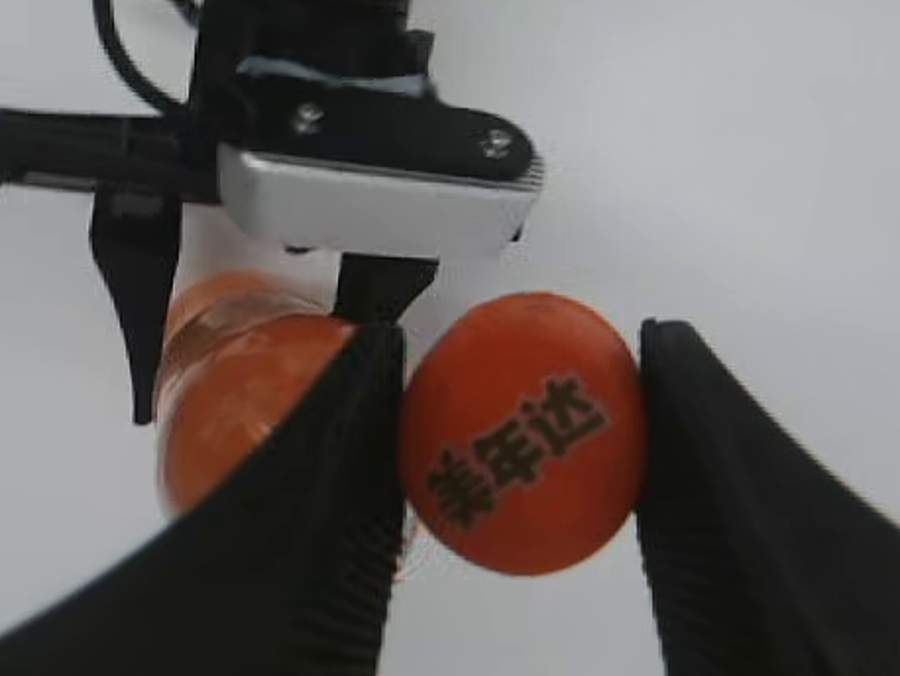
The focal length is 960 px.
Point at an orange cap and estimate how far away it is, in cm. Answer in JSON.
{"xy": [521, 433], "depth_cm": 10.6}
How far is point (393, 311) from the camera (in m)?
0.313
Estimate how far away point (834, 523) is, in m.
0.076
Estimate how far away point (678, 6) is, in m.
0.459
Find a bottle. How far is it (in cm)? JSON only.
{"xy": [238, 392], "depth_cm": 20.0}
